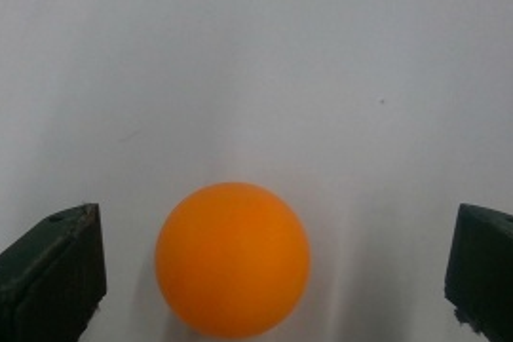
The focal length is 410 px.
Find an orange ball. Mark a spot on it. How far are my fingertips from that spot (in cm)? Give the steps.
Where the fingertips would meet: at (274, 225), depth ≈ 11.4 cm
Orange ball: at (232, 247), depth ≈ 9.8 cm
Forward = object depth - fingertip depth = 9.8 - 11.4 = -1.6 cm
Right of the fingertips ≈ -1.1 cm
Down from the fingertips ≈ 0.4 cm
Distance = √(forward² + right² + down²) = √((-1.6)² + (-1.1)² + 0.4²) = 2.0 cm
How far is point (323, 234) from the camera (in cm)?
13.6
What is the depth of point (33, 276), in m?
0.067
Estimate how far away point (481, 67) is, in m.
0.143
